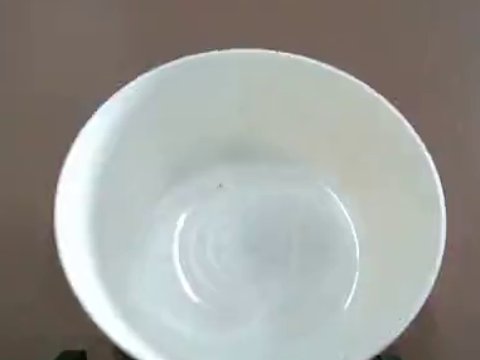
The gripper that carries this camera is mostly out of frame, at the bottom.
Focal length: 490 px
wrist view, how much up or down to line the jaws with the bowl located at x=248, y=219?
Nudge it 0.038 meters up.

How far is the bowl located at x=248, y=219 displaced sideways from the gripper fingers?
From here, 0.003 meters right.

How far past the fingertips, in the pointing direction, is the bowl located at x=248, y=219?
About 0.045 meters, forward only.

